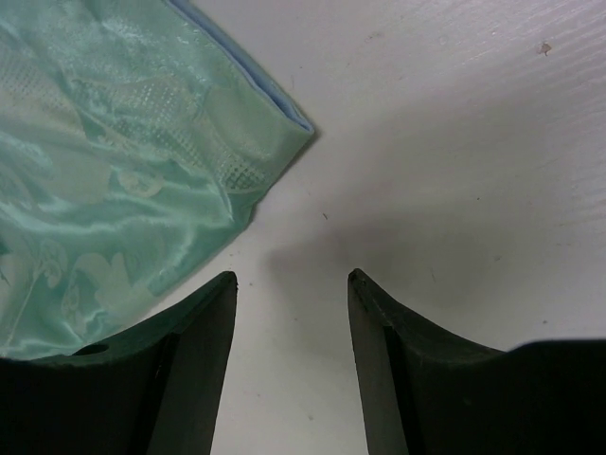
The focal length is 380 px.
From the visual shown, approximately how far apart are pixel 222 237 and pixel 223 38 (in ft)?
0.262

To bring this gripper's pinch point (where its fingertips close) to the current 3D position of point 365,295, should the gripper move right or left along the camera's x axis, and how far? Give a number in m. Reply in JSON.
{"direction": "right", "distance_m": 0.024}

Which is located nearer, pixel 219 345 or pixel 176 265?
pixel 219 345

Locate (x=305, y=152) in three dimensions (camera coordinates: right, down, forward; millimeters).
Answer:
(0, -28, 132)

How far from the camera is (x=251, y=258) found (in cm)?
16.6

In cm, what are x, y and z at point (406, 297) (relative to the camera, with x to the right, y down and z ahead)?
(3.8, 2.5, 14.0)

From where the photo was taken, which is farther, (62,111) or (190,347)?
(62,111)

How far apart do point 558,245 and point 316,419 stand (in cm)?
14.7

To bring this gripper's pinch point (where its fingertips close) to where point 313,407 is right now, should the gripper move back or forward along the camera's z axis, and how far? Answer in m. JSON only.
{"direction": "forward", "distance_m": 0.043}

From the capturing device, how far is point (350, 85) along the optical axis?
116 millimetres

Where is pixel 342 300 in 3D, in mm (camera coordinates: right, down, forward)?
(15, 29, 154)

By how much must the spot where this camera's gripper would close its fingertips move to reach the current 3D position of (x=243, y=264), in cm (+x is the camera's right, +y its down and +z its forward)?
(-2.2, -0.4, 2.0)

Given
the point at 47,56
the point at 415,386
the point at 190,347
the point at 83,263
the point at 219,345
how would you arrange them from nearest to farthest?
the point at 415,386
the point at 190,347
the point at 219,345
the point at 47,56
the point at 83,263

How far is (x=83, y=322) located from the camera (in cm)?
23.8

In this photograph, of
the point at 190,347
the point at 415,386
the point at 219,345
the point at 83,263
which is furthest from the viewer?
the point at 83,263

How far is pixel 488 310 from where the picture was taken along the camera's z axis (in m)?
0.126

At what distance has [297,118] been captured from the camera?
5.01 inches

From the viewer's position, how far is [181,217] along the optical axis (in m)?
0.172

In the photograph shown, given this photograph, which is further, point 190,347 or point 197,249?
point 197,249

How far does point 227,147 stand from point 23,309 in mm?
217

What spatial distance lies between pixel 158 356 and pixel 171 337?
0.42 inches

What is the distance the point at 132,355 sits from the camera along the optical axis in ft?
0.221

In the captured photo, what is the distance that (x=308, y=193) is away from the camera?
5.46 inches

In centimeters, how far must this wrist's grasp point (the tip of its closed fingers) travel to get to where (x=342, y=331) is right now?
3.4

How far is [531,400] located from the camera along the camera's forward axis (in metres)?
0.033

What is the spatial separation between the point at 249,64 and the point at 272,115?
18mm

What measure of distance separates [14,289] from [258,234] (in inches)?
8.10
